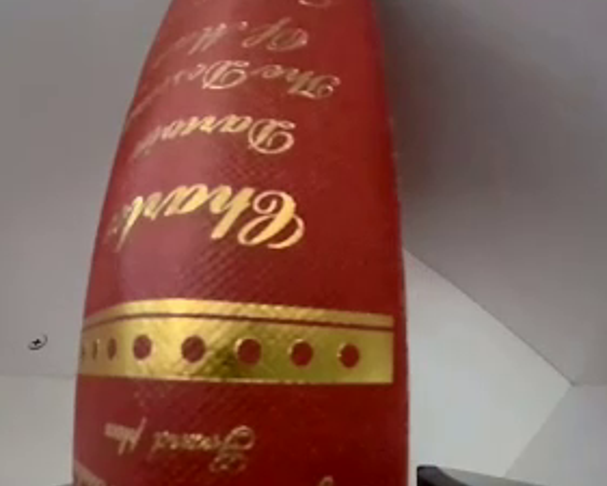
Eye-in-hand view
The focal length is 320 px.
In this photo, does the spot at pixel <7, 338> lie less than 8.4 centimetres from the point the shot was taken from?
(a) Yes (b) No
(b) No
Is the spot at pixel <109, 132> more than 8.9 centimetres from where the picture was taken?
(a) Yes (b) No
(a) Yes
Looking at this photo, what's the depth of the spot at pixel <556, 454>?
(a) 6.1 centimetres (b) 12.1 centimetres
(b) 12.1 centimetres
Depth of the spot at pixel <467, 225> from the viewer?
(a) 9.2 centimetres (b) 14.6 centimetres
(b) 14.6 centimetres
What's the depth of the spot at pixel <461, 342> in this frame?
(a) 10.8 centimetres (b) 51.1 centimetres (c) 18.1 centimetres (d) 30.4 centimetres
(c) 18.1 centimetres
What is the distance between the camera and the spot at pixel <446, 402>?
(a) 32.1 centimetres (b) 16.9 centimetres
(b) 16.9 centimetres
quick q: the spot at pixel <39, 426> under 39 centimetres from the cam?
(a) No (b) Yes
(b) Yes
